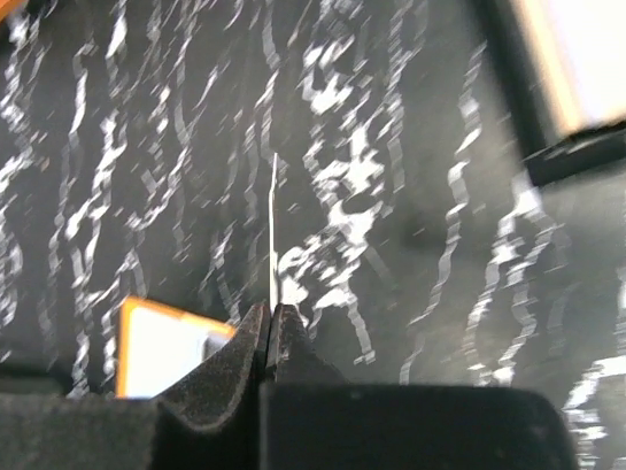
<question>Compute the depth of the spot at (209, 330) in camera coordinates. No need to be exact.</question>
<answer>37cm</answer>
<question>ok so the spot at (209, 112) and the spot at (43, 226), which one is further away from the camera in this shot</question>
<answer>The spot at (43, 226)</answer>
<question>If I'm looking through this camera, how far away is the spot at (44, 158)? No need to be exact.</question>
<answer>44cm</answer>
